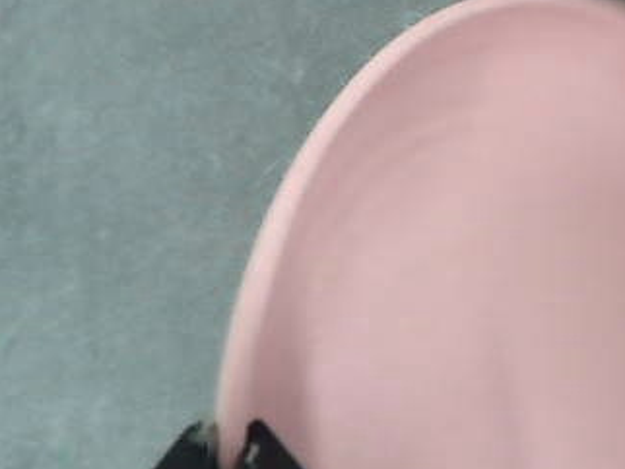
Prompt: Depth estimate for point (610, 376), please.
Response: 16.1 cm.

Prompt: Kindly provide the distance between point (290, 134) and point (294, 196).
Response: 35.0 cm.

Prompt: How far from point (610, 376) is point (476, 460)?
Response: 3.3 cm.

Prompt: Please tell me the depth of point (84, 210) as seen from the camera.
Response: 53.9 cm.

